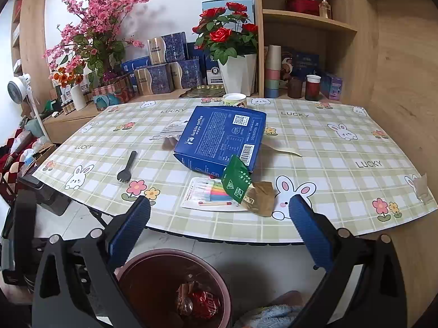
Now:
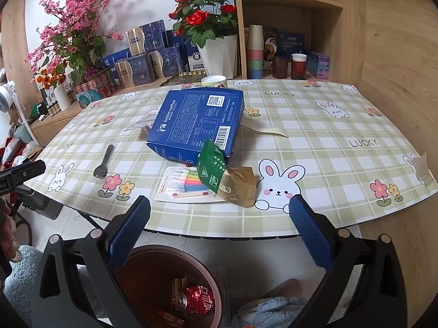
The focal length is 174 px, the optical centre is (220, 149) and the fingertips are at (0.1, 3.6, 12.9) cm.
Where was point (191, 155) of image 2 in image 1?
[217, 168]
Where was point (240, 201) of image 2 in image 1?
[261, 211]
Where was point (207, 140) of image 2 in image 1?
[233, 156]
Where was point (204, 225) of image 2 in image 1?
[227, 231]
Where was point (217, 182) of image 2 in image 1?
[242, 193]
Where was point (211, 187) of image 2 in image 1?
[235, 198]
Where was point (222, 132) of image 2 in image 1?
[247, 150]
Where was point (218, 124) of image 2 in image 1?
[243, 142]
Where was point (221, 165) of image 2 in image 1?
[246, 179]
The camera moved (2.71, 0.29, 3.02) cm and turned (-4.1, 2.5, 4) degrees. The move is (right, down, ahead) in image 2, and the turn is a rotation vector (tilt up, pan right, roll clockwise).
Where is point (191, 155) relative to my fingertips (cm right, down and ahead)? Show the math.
In image 1: (217, 168)
Lens distortion: small
Corrected for the turn = (217, 168) rotated by (4.1, -2.5, -4) degrees = (210, 156)
Disparity in x = 210 - 191 = 19 px
Pixels from centre = 210 - 220 = -10 px
Depth = (focal length * move right - pixels from centre * move ahead) / disparity = (174 * 2.71 - (-10) * 3.02) / 19 = (471.54 - (-30.2)) / 19 = 501.74 / 19 = 26.4 cm
Right of the camera = (x - centre x) * depth / focal length = (191 - 220) * 26.4 / 174 = -4.4 cm
Down from the camera = (y - centre y) * depth / focal length = (155 - 149) * 26.4 / 174 = 0.9 cm
From the fingertips = (right, down, depth) - fingertips = (-4.4, 0.9, 26.4) - (0.1, 3.6, 12.9) = (-4.5, -2.7, 13.5) cm
Would the fingertips close on that exact spot? no
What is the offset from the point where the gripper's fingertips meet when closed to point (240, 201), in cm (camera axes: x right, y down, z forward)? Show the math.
In image 1: (261, 211)
Lens distortion: too large to triangulate
Depth by eye: about 20.7 cm
Right of the camera: about 2.5 cm
Down from the camera: about 6.5 cm
From the fingertips = (right, down, depth) - fingertips = (2.5, 6.5, 20.7) - (0.1, 3.6, 12.9) = (2.4, 2.9, 7.8) cm
Would the fingertips close on that exact spot? no
